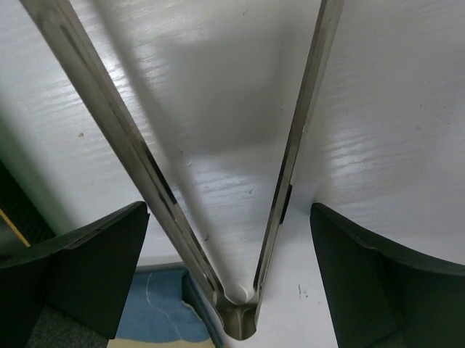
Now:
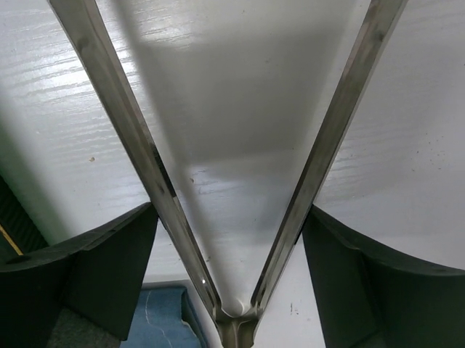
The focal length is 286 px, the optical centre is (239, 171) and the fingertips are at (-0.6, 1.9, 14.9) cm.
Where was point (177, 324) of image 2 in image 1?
[178, 305]
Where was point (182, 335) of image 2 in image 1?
[185, 318]
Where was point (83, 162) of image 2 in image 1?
[72, 139]
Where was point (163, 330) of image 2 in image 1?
[168, 313]
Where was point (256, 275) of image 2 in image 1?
[257, 258]
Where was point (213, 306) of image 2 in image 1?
[214, 292]
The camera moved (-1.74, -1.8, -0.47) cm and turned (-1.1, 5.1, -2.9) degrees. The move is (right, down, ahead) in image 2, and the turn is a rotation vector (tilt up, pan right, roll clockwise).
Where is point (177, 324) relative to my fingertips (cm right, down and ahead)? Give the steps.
Match in image 1: (178, 305)
Lens distortion: small
Corrected for the turn = (178, 305) rotated by (1.1, -5.1, 2.9) degrees = (145, 298)
Disparity in x = 145 - 177 = -32 px
Pixels from centre = 145 - 239 = -94 px
Depth = (focal length * move right - pixels from centre * move ahead) / disparity = (286 * (-1.74) - (-94) * (-0.47)) / (-32) = (-497.64 - 44.18) / (-32) = -541.82 / (-32) = 16.9 cm
Right of the camera = (x - centre x) * depth / focal length = (177 - 239) * 16.9 / 286 = -3.7 cm
Down from the camera = (y - centre y) * depth / focal length = (324 - 171) * 16.9 / 286 = 9.0 cm
From the fingertips = (right, down, depth) - fingertips = (-3.7, 9.0, 16.9) - (-0.6, 1.9, 14.9) = (-3.1, 7.1, 2.0) cm
Between the fingers? no
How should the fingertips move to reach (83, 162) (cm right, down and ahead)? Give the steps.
Match in image 1: (72, 139)
Lens distortion: small
Corrected for the turn = (72, 139) rotated by (1.1, -5.1, 2.9) degrees = (38, 122)
Disparity in x = 38 - 83 = -45 px
Pixels from centre = 38 - 239 = -201 px
Depth = (focal length * move right - pixels from centre * move ahead) / disparity = (286 * (-1.74) - (-201) * (-0.47)) / (-45) = (-497.64 - 94.47) / (-45) = -592.11 / (-45) = 13.2 cm
Right of the camera = (x - centre x) * depth / focal length = (83 - 239) * 13.2 / 286 = -7.2 cm
Down from the camera = (y - centre y) * depth / focal length = (162 - 171) * 13.2 / 286 = -0.4 cm
From the fingertips = (right, down, depth) - fingertips = (-7.2, -0.4, 13.2) - (-0.6, 1.9, 14.9) = (-6.6, -2.3, -1.7) cm
Between the fingers? no
